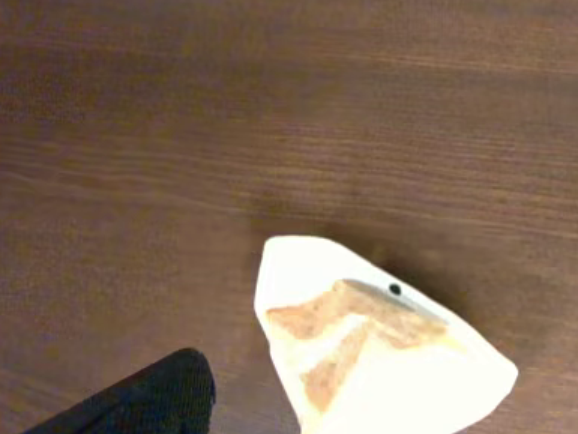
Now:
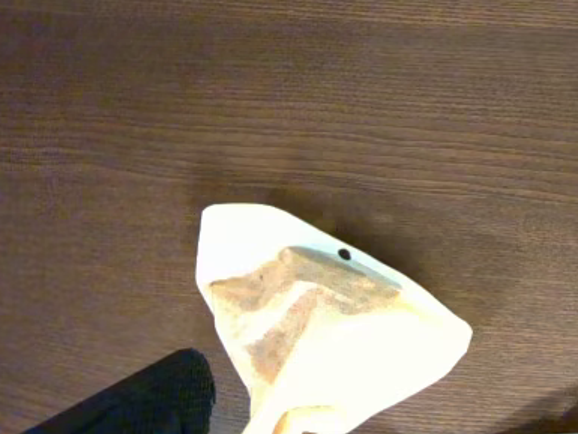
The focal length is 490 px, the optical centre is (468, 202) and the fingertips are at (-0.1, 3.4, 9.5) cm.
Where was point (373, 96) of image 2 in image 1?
[426, 137]
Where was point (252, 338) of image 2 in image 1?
[306, 367]
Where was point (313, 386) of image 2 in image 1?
[362, 417]
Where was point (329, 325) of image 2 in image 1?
[379, 358]
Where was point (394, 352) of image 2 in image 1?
[440, 388]
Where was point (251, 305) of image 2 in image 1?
[305, 334]
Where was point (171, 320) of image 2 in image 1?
[228, 343]
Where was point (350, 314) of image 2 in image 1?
[400, 349]
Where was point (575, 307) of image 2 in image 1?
out of view
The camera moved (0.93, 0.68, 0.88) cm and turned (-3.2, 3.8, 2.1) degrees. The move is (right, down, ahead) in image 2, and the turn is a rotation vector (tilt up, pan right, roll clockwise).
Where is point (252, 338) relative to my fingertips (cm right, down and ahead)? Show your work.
Same point in image 1: (306, 367)
Lens distortion: small
With the camera's turn undone = (306, 367) rotated by (3.2, -3.8, -2.1) degrees = (278, 347)
Parallax in x = 278 - 252 = 26 px
Pixels from centre = 278 - 468 = -190 px
Depth = (focal length · move right - pixels from centre · move ahead) / parallax = (490 · 0.93 - (-190) · 0.88) / 26 = (455.7 - (-167.2)) / 26 = 622.9 / 26 = 24.0 cm
Right of the camera = (x - centre x) · depth / focal length = (252 - 468) · 24.0 / 490 = -10.6 cm
Down from the camera = (y - centre y) · depth / focal length = (338 - 202) · 24.0 / 490 = 6.7 cm
From the fingertips = (right, down, depth) - fingertips = (-10.6, 6.7, 24.0) - (-0.1, 3.4, 9.5) = (-10.5, 3.3, 14.5) cm
Is that point where the fingertips would close? no
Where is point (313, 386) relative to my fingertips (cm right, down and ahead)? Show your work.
Same point in image 1: (362, 417)
Lens distortion: small
With the camera's turn undone = (362, 417) rotated by (3.2, -3.8, -2.1) degrees = (338, 393)
Parallax in x = 338 - 313 = 25 px
Pixels from centre = 338 - 468 = -130 px
Depth = (focal length · move right - pixels from centre · move ahead) / parallax = (490 · 0.93 - (-130) · 0.88) / 25 = (455.7 - (-114.4)) / 25 = 570.1 / 25 = 22.8 cm
Right of the camera = (x - centre x) · depth / focal length = (313 - 468) · 22.8 / 490 = -7.2 cm
Down from the camera = (y - centre y) · depth / focal length = (386 - 202) · 22.8 / 490 = 8.6 cm
From the fingertips = (right, down, depth) - fingertips = (-7.2, 8.6, 22.8) - (-0.1, 3.4, 9.5) = (-7.1, 5.2, 13.3) cm
Is that point where the fingertips would close? no
